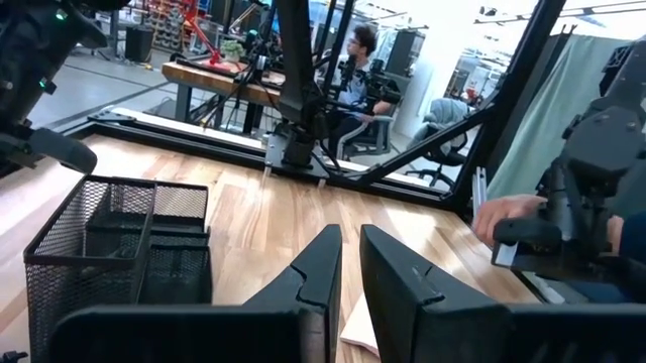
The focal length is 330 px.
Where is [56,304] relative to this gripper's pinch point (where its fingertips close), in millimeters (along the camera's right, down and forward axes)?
(-174, 54, 87)

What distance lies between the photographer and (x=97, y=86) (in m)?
3.567

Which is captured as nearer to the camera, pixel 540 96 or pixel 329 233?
pixel 329 233

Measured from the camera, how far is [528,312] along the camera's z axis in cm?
3.5

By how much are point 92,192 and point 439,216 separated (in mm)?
585

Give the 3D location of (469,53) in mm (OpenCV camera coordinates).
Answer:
(1824, -1644, 4094)

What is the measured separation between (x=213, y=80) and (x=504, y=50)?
400.1 centimetres

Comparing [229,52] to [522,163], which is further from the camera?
[522,163]

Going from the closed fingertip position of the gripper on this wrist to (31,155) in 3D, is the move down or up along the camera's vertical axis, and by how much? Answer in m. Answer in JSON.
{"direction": "up", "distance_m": 0.045}

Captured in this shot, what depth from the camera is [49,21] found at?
0.886 feet

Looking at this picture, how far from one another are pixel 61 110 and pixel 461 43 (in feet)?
14.107

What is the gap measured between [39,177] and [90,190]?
217mm

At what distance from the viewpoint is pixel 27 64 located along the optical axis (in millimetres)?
270

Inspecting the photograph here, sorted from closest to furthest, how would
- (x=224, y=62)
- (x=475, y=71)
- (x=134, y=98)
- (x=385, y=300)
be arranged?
(x=385, y=300) < (x=224, y=62) < (x=134, y=98) < (x=475, y=71)

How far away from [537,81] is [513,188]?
2.929 ft

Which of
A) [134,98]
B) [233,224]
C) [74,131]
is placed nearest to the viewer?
[233,224]

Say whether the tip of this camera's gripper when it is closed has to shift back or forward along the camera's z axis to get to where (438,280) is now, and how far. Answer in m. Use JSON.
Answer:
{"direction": "back", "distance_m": 0.042}

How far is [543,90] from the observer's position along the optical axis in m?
2.616

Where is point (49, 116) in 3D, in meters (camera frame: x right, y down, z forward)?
(-2.170, -0.535, 2.550)

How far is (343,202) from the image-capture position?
23.57 inches

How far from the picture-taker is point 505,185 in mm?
2818

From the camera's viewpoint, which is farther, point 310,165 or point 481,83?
point 481,83

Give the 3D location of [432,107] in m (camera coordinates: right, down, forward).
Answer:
(1.177, -0.844, 3.580)

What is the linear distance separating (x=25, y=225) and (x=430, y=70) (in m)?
4.437

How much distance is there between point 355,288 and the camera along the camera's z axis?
1.257 feet

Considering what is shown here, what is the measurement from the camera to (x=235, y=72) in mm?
1625

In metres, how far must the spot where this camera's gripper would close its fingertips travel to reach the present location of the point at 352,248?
0.363
